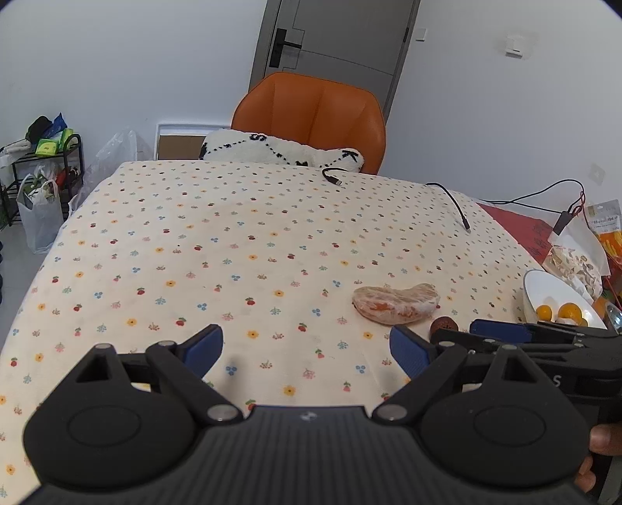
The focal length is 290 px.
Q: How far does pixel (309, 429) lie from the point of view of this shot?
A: Around 2.1 inches
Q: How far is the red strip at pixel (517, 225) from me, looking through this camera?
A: Around 22.2 inches
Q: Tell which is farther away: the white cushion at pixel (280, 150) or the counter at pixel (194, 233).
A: The white cushion
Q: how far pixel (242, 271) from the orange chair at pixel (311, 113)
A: Around 30.3 inches
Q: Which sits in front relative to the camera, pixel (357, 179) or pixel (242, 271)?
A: Pixel (242, 271)
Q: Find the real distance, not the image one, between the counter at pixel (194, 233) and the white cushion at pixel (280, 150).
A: Around 23.0 inches
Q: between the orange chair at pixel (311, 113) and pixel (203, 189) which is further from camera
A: The orange chair at pixel (311, 113)
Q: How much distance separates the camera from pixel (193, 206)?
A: Around 12.3 inches
